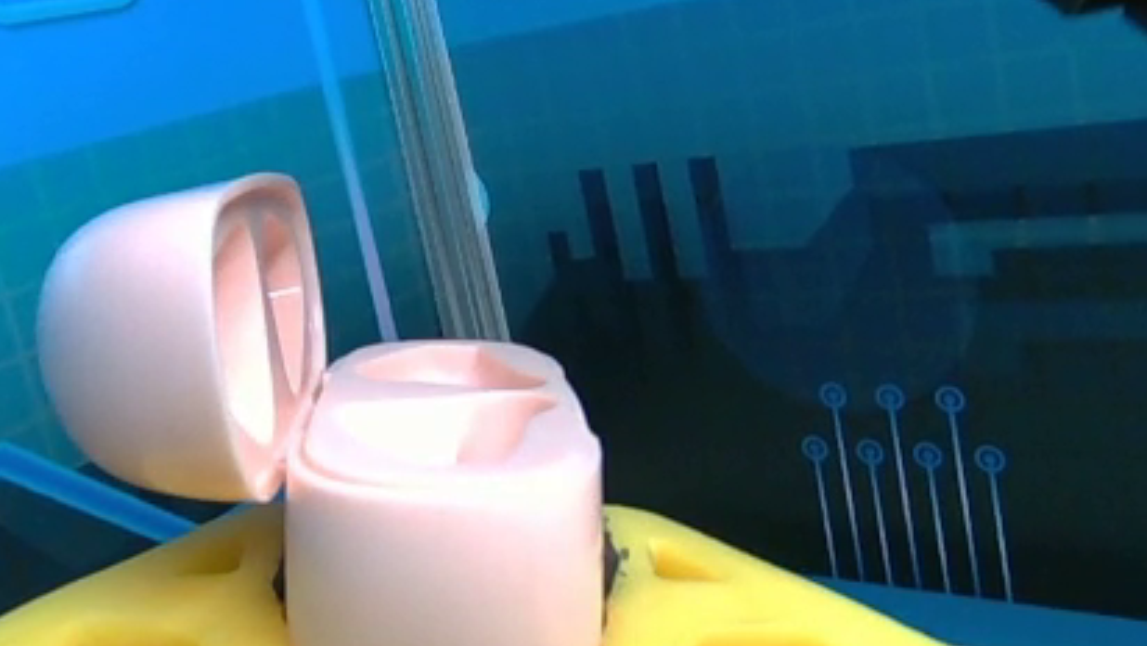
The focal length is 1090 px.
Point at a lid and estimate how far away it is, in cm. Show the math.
Pixel: (185, 349)
Edge pixels: (164, 197), (201, 496)
Size in pixels = √((201 - 164)² + (496 - 197)²) = 301 px
Real size ≈ 1.9 cm
Distance from the camera = focal length × real size / size in pixels = 1090 × 1.9 / 301 = 6.9 cm
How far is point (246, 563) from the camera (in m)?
0.075
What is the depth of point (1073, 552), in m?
0.654
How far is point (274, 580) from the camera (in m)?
0.072
